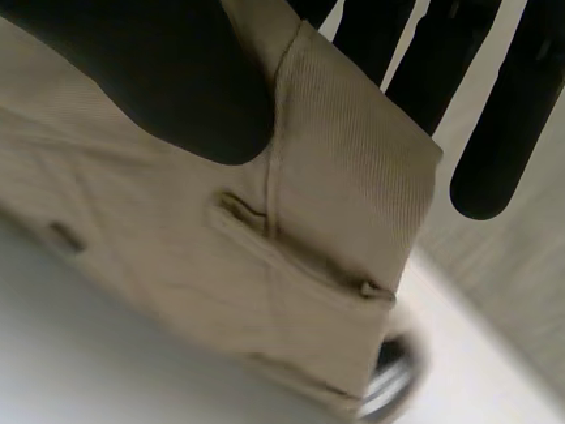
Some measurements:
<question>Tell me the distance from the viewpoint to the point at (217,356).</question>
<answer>About 406 millimeters from the camera.</answer>
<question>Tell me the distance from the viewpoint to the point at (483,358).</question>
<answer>About 544 millimeters from the camera.</answer>
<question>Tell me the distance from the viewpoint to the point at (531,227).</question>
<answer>About 561 millimeters from the camera.</answer>
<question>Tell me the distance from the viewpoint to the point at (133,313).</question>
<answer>About 406 millimeters from the camera.</answer>
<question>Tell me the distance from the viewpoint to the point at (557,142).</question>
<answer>About 548 millimeters from the camera.</answer>
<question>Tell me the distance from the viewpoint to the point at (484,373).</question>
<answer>About 525 millimeters from the camera.</answer>
